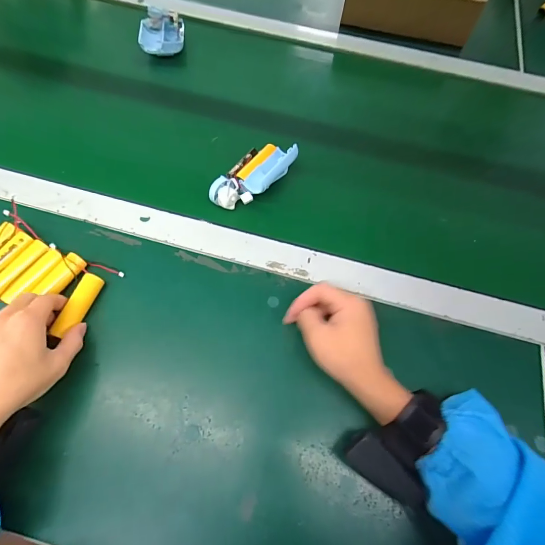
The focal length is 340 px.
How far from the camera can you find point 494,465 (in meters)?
0.26

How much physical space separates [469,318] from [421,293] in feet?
0.23

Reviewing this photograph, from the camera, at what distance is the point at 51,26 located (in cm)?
96.3

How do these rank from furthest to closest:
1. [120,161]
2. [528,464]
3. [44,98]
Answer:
[44,98], [120,161], [528,464]

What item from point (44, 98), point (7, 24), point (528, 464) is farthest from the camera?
point (44, 98)

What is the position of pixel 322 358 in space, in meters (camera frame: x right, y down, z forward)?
(0.047, 0.081, 0.322)

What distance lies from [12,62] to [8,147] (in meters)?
0.55

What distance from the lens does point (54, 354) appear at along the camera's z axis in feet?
1.02

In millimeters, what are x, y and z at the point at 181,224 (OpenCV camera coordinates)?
(-114, -60, 426)

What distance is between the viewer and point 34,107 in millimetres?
1107

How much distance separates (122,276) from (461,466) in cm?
37.2

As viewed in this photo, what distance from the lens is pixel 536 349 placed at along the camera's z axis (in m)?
0.38

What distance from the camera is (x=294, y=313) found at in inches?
13.75

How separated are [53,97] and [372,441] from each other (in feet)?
4.37

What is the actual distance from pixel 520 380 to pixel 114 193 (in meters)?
0.85

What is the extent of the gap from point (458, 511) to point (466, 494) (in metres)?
0.02

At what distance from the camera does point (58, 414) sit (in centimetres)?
32.2

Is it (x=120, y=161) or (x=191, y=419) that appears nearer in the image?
(x=191, y=419)

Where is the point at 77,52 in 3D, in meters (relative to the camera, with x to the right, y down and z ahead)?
(-0.576, -0.651, 1.011)

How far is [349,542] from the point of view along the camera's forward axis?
299 mm

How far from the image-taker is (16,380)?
270 millimetres

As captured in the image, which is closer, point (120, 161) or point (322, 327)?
point (322, 327)

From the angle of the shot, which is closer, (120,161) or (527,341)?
(527,341)
